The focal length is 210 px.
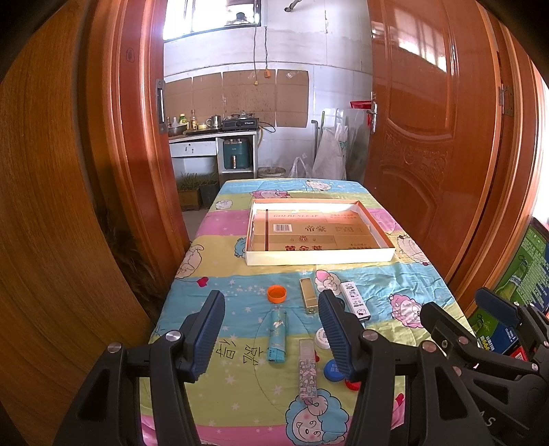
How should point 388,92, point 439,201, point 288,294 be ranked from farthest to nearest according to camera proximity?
point 388,92, point 439,201, point 288,294

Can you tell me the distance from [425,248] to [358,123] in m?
1.496

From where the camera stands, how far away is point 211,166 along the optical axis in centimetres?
200.6

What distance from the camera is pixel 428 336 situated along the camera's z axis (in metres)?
0.238

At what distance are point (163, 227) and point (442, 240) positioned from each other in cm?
84.6

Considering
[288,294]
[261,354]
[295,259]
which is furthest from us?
[295,259]

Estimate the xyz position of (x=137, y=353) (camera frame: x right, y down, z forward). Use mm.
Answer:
(-57, 48, 65)

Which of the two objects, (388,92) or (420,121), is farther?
(388,92)

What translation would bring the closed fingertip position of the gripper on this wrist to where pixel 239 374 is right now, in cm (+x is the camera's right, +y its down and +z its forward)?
(-4.0, 13.1, 8.9)

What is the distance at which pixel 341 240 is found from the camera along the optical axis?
0.450m

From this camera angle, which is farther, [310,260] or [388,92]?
[388,92]

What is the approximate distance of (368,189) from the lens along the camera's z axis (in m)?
1.170

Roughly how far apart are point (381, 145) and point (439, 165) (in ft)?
1.528

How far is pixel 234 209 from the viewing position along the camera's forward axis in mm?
582

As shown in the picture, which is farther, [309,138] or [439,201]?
[309,138]

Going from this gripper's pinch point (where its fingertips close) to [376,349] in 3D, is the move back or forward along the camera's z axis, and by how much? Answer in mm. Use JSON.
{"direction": "back", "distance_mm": 65}

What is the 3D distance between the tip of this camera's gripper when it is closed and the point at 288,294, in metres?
0.212

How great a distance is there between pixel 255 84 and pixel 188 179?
4.054ft

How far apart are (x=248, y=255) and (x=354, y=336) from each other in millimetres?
307

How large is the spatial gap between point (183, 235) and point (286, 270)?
225 mm

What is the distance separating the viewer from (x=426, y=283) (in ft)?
1.089

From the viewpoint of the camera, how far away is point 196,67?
1.573 m

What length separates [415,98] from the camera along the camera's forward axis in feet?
1.893

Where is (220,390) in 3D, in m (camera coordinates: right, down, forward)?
(-0.063, 0.180, 0.199)

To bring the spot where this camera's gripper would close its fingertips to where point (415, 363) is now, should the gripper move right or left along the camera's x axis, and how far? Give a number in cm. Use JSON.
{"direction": "right", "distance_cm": 5.7}

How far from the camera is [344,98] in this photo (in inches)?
71.19

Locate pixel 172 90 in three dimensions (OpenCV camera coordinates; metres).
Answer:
(-1.108, -1.660, 1.697)
